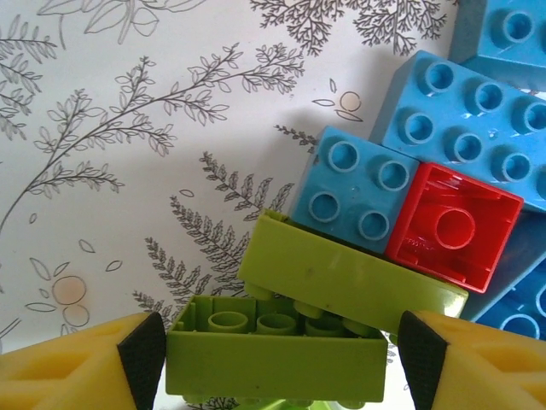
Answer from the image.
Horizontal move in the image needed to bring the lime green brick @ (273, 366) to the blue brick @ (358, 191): right.
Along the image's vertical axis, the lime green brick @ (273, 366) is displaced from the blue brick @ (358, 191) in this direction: down.
